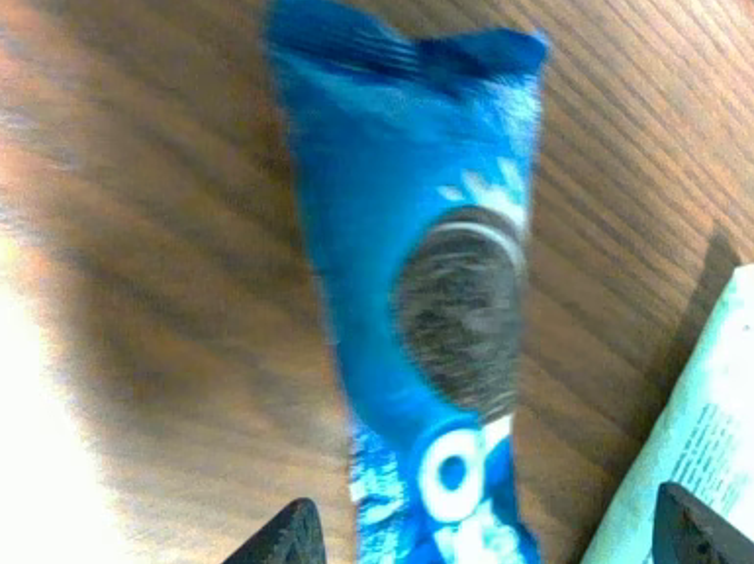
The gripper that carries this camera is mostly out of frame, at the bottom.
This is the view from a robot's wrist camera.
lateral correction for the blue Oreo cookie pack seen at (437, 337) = 0.6 cm left.
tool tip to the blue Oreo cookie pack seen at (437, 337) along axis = 3.3 cm.
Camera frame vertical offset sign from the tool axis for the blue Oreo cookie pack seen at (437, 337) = Up.
